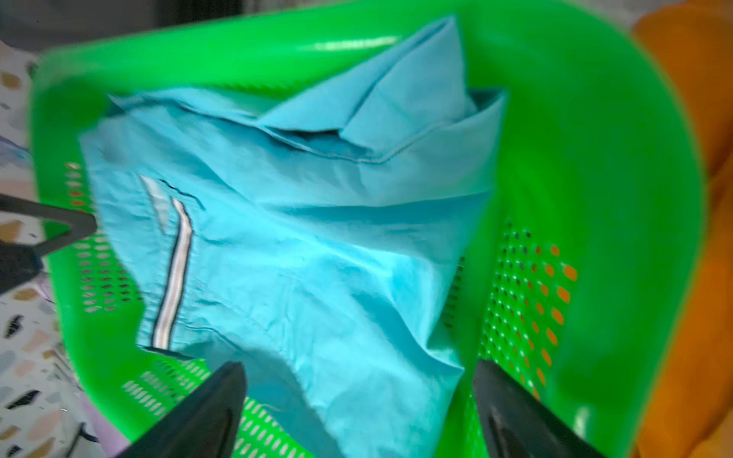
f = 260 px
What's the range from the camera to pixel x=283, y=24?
About 0.101m.
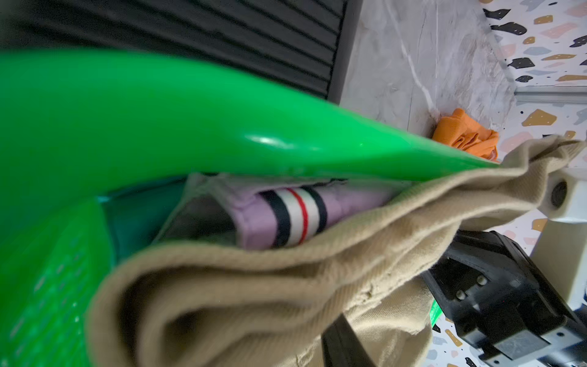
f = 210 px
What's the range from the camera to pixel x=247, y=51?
About 0.118m.
